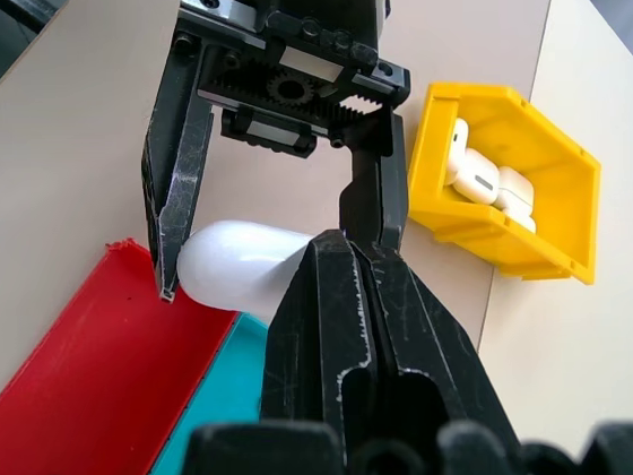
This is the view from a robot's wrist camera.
**Question:** In this picture, how far from the camera is the point at (254, 140) in inches?
**Answer:** It's about 6.5 inches away.

**Question:** Please report the distance between the lens and the point at (329, 7). Use inches.
**Answer:** 5.1 inches.

**Question:** From this vantage point, how far off is the point at (288, 260) in inches?
**Answer:** I'd say 3.9 inches.

**Question:** How far away from the viewer does the point at (267, 368) sit in inches?
**Answer:** Somewhere near 2.5 inches.

